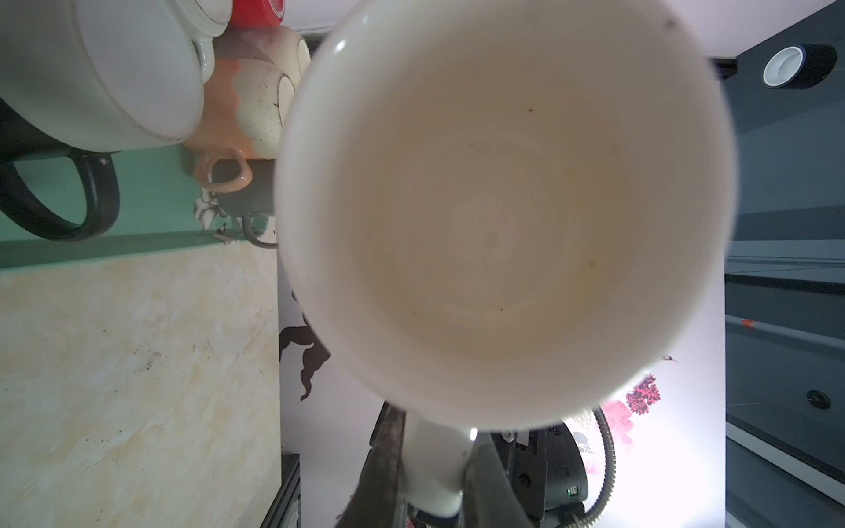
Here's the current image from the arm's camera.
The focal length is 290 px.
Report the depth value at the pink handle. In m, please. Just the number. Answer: 0.287
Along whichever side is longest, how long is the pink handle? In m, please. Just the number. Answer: 0.053
